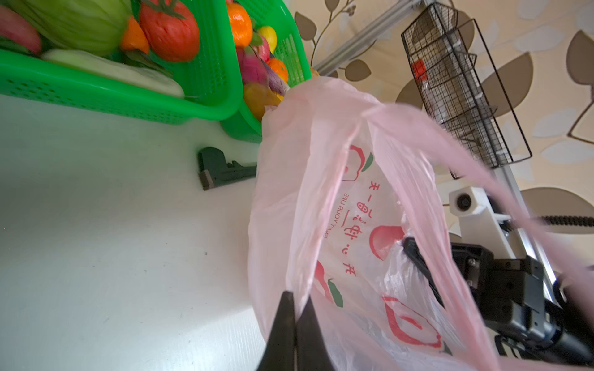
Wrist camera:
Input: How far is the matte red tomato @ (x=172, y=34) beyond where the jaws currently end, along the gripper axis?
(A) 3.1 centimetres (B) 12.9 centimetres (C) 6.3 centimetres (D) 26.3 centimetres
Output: D
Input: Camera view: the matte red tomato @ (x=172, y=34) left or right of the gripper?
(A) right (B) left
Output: B
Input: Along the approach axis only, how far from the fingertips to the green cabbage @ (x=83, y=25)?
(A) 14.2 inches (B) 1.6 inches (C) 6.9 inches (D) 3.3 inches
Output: C
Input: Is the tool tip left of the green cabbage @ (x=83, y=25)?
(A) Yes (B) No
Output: B
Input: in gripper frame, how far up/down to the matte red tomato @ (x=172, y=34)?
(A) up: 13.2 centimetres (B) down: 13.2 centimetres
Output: A
